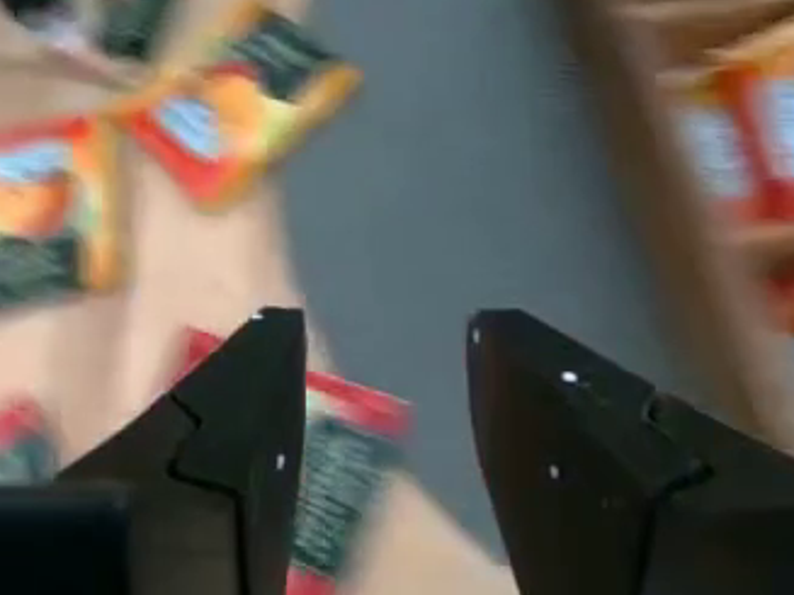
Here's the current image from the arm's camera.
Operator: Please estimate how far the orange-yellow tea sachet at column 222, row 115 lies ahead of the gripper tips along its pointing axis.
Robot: Around 19.6 cm to go.
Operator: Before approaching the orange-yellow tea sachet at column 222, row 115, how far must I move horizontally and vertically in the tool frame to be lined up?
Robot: Move 4.4 cm left and 2.3 cm down.
